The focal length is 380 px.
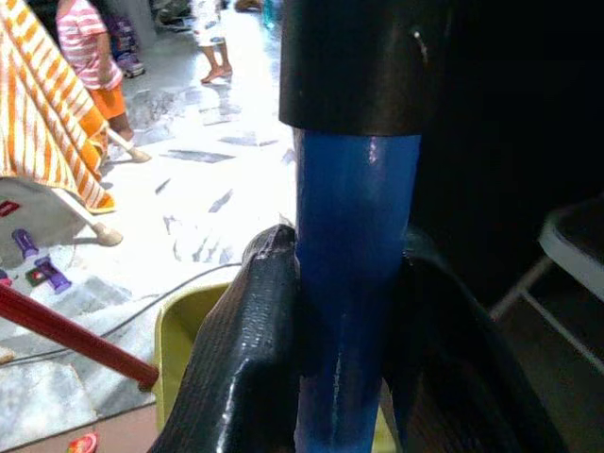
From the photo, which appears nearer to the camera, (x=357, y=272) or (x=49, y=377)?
(x=357, y=272)

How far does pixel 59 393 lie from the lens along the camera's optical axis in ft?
2.874

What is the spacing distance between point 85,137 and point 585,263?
1360mm

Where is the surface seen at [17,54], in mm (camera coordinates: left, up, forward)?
(778, 461, 1045)

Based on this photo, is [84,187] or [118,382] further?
[84,187]

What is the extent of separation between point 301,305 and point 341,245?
15mm

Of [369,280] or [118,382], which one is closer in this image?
[369,280]

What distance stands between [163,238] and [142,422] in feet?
1.882

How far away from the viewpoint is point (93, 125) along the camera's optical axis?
1.274m

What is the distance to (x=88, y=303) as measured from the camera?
3.476ft

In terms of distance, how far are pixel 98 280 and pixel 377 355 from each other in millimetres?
1217

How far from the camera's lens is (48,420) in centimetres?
83.4

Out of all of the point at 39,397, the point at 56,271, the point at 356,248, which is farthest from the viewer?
the point at 56,271

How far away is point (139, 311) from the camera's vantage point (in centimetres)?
102.7

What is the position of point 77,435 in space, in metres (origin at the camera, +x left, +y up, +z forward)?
(0.475, -0.450, 0.809)

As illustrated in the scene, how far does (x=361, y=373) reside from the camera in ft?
0.260

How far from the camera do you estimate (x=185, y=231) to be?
125.6 centimetres

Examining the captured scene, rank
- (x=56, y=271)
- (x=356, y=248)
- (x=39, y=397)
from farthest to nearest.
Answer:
(x=56, y=271) > (x=39, y=397) > (x=356, y=248)

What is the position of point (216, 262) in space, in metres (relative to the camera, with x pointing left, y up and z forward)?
(0.257, -0.120, 1.145)

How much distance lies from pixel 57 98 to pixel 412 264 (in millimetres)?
1380

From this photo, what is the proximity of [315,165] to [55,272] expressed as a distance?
1332 millimetres

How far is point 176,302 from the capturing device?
19.74 inches

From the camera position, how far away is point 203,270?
3.693 feet
